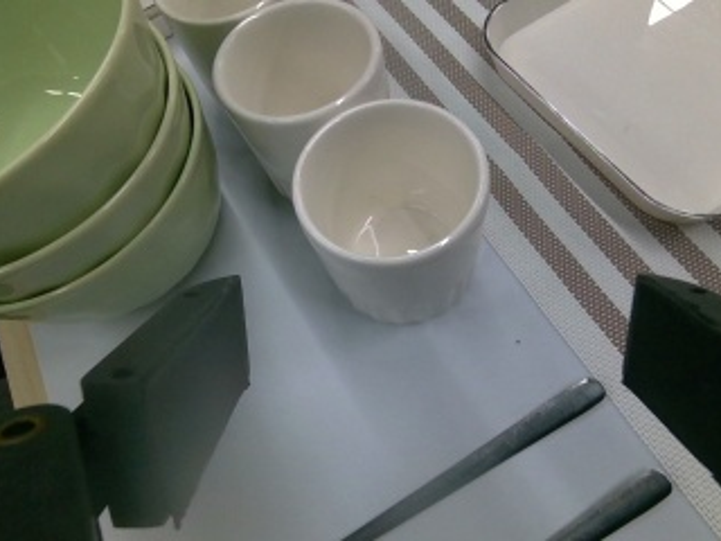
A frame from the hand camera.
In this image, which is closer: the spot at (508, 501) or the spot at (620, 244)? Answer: The spot at (508, 501)
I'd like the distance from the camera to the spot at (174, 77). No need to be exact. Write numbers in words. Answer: One hundred sixty-nine millimetres
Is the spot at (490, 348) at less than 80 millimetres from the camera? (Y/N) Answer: N
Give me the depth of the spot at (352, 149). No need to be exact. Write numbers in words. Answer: One hundred seventy-eight millimetres
